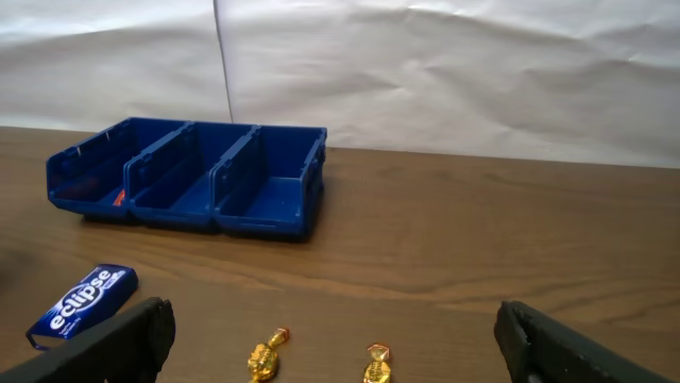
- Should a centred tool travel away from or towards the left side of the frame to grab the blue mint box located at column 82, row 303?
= towards
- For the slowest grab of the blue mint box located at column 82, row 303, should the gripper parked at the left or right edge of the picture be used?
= right
